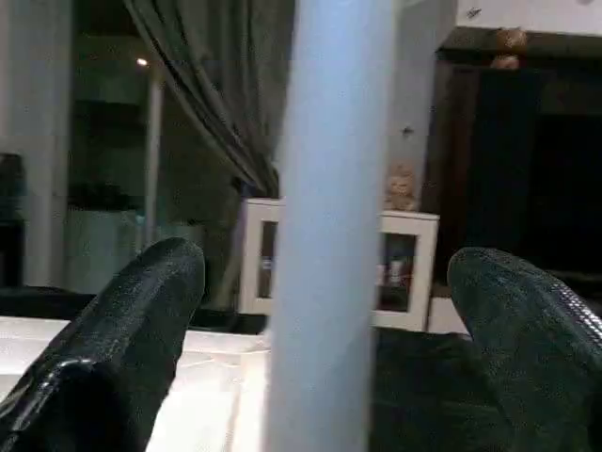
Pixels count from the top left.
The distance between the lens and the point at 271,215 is 1.23m.
